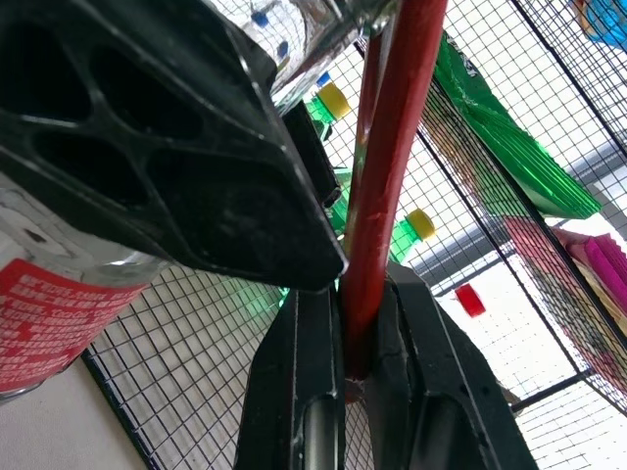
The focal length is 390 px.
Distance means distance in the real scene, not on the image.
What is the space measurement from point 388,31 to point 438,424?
0.06 meters

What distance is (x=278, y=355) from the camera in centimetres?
6.6

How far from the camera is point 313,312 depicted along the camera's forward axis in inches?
2.83

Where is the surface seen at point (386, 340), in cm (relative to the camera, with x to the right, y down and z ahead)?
(1.4, 1.8, 6.8)

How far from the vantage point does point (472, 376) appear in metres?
0.06

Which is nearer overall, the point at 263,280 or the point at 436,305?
the point at 263,280

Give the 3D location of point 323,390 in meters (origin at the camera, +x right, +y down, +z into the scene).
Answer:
(0.002, 0.024, 0.059)

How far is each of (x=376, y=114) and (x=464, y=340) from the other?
0.04 meters

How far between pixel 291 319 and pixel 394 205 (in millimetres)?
28

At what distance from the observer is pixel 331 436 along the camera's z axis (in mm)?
60

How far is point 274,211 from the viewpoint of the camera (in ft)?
0.17

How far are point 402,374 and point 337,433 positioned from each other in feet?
0.04

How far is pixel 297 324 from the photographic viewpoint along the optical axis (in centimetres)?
7.0

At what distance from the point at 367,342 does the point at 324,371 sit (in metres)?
0.01

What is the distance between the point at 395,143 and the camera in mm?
60

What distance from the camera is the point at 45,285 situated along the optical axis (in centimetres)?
7.4

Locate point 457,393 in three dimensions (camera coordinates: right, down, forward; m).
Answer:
(0.022, 0.024, 0.058)

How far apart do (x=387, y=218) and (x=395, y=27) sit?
1.16 inches

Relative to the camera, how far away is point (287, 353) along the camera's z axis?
0.07m

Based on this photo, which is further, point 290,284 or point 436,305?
point 436,305
